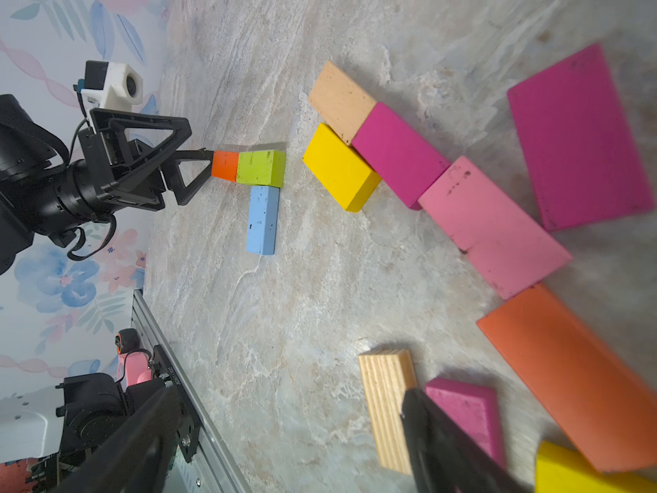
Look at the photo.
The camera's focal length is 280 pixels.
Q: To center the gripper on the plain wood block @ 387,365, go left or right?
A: Going by the photo, right.
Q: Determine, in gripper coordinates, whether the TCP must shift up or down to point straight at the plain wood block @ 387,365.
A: You'd move down.
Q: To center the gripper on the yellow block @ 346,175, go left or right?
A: Going by the photo, right.
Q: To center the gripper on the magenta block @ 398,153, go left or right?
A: Going by the photo, right.
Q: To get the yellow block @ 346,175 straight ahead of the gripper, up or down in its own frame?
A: In the gripper frame, the vertical direction toward the yellow block @ 346,175 is up.
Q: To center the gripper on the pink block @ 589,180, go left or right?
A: Going by the photo, right.
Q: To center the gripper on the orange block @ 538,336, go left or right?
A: Going by the photo, right.
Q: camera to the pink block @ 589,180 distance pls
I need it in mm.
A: Its depth is about 103 mm.
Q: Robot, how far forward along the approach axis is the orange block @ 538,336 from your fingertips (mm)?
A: 24 mm from the fingertips.
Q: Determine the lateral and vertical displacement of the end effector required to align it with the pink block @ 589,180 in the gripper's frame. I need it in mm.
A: The alignment correction needed for the pink block @ 589,180 in the end effector's frame is 110 mm to the right and 62 mm up.
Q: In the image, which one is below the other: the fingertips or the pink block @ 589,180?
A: The fingertips appear below the pink block @ 589,180 in the image.
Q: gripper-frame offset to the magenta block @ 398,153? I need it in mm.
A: It's 59 mm to the right, 61 mm up and 105 mm forward.
